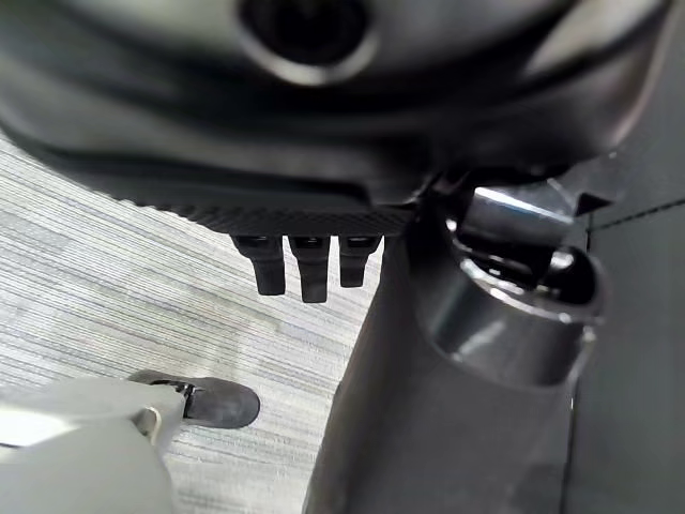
Measured from the camera, the point at [88, 236] is 48.2 centimeters away.
The distance from the camera to the point at [46, 192] is 46.3 centimeters.
The point at [259, 493] sits 54.7 centimeters from the camera.
Relative to the camera, the point at [269, 353] sits at a depth of 58.2 centimeters.
The camera's distance to the point at [496, 495] comes out to 7.2 centimeters.
